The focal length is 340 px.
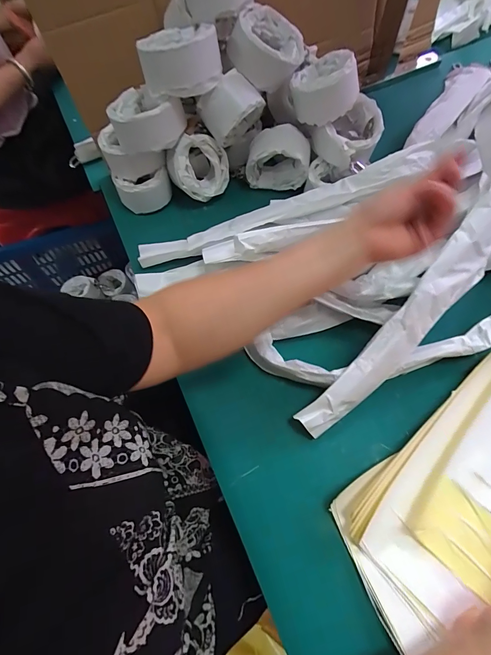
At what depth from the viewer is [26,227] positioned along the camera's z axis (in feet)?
3.364

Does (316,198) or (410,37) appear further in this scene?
(410,37)

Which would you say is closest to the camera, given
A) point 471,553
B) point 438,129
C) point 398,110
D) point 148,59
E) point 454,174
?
point 454,174

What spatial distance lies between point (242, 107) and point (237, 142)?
10.1cm

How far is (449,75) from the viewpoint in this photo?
691 millimetres

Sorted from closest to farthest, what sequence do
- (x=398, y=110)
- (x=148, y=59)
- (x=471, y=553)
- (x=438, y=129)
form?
(x=471, y=553) → (x=148, y=59) → (x=438, y=129) → (x=398, y=110)

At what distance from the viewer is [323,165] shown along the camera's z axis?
529 mm

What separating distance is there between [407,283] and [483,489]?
0.233 metres

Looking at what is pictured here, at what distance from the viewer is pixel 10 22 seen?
2.961ft

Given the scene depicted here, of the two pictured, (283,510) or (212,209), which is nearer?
(283,510)

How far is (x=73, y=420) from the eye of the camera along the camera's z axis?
8.24 inches

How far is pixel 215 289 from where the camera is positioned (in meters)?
0.330

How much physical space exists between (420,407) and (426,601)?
184mm

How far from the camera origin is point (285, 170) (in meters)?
0.554

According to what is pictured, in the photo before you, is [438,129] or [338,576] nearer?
[338,576]

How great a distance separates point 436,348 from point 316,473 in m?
0.205

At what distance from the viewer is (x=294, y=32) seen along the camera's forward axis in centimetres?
46.1

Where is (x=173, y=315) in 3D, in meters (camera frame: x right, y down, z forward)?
(-0.071, -0.012, 0.333)

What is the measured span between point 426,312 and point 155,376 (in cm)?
31.0

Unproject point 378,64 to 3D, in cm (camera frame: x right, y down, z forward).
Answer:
(27.7, -54.7, 68.8)

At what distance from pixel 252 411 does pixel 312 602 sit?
0.187 metres

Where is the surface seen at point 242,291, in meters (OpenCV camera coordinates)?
(-0.003, -0.035, 0.327)

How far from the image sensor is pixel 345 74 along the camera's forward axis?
1.431 feet
